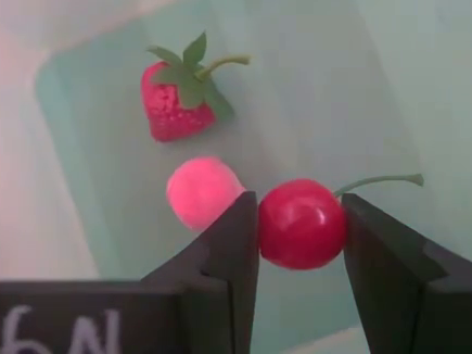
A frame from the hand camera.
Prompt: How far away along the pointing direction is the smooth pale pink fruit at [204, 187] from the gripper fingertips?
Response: 2.5 centimetres

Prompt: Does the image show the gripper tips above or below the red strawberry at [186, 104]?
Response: below

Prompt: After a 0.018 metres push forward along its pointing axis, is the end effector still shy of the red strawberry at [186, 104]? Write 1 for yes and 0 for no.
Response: 1

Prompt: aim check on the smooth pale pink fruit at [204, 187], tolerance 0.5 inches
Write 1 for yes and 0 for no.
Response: 0

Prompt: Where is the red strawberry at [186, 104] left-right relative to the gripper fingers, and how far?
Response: left by 3.9 centimetres

